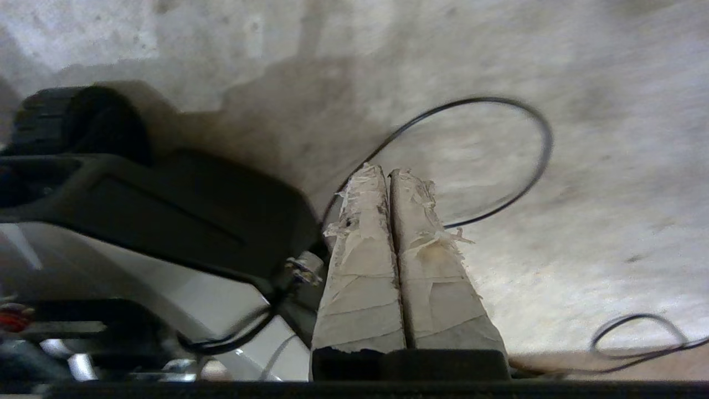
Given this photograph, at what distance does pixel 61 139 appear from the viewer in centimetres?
33.9

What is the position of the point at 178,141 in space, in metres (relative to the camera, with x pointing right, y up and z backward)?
(-0.236, 0.080, -0.473)

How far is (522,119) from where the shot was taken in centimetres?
43.6

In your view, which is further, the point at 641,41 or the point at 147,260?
the point at 641,41

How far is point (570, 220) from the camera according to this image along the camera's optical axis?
21.57 inches

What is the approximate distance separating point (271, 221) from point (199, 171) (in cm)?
10.9

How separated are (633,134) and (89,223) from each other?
57.9 cm

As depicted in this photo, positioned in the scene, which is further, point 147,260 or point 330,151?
point 330,151

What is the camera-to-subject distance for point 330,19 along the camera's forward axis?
0.370m

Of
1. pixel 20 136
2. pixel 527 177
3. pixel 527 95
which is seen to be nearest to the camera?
pixel 20 136

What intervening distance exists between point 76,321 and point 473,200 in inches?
18.71

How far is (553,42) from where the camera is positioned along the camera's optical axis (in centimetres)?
37.6

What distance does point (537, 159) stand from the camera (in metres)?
0.474

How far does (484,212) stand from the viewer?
0.541 meters

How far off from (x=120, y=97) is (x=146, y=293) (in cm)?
27.2

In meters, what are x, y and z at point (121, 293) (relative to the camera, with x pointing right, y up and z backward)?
(-0.178, -0.070, -0.269)

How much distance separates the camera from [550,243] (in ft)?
1.905

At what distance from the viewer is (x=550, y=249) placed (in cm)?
59.0

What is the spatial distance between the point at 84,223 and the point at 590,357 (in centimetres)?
97.6

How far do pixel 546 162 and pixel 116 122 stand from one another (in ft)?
1.764

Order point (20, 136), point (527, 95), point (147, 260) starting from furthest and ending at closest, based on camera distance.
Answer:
1. point (527, 95)
2. point (20, 136)
3. point (147, 260)

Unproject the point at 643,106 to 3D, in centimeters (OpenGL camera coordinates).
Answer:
(34.4, 11.4, -42.2)

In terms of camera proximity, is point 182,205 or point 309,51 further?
point 309,51
